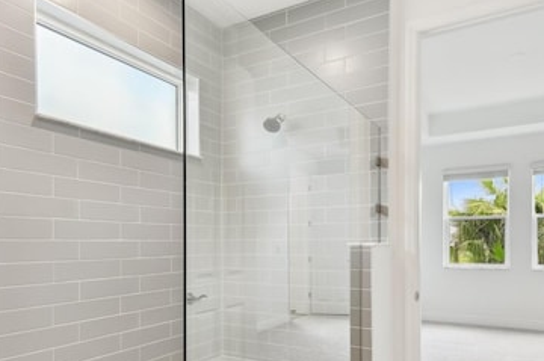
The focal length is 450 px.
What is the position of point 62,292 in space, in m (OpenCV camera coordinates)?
(-0.91, 0.48, 1.86)

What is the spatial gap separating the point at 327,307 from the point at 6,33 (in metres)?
1.73

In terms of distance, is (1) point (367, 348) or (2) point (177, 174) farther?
(2) point (177, 174)

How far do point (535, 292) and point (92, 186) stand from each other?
6.01m

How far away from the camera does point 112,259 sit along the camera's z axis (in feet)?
6.99

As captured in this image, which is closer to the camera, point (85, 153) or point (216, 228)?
point (216, 228)

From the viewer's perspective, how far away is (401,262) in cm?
246

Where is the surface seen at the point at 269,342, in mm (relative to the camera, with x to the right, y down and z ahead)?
(-10, 579, 1558)

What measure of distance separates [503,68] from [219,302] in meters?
4.28

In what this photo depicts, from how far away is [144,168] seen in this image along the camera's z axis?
2371mm

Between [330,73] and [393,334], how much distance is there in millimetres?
1513

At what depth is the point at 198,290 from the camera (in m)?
1.26

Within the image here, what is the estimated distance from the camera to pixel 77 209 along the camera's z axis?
6.50 ft

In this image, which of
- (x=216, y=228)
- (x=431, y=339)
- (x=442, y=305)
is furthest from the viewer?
(x=442, y=305)

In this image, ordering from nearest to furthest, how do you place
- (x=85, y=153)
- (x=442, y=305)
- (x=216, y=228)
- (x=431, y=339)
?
(x=216, y=228) → (x=85, y=153) → (x=431, y=339) → (x=442, y=305)

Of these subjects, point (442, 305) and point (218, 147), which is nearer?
point (218, 147)

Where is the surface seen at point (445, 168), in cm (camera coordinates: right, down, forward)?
(248, -14, 674)

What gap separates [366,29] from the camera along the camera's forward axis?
2658 mm

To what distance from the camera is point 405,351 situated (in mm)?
2421

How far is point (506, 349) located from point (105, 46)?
501 cm

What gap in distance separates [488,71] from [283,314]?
3.97 meters

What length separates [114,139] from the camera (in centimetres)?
222

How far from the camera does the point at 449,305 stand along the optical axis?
653cm
